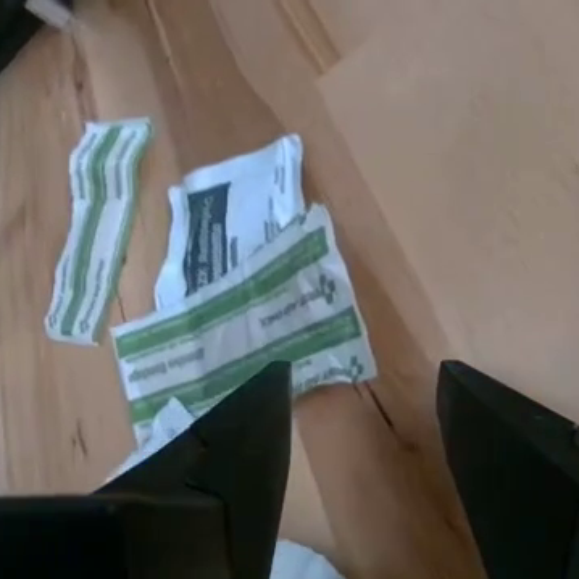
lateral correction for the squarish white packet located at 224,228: left
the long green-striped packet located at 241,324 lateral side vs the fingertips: left
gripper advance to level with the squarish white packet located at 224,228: 58 millimetres
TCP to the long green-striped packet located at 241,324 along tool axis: 35 millimetres
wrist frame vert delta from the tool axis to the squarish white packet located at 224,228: 18 millimetres up
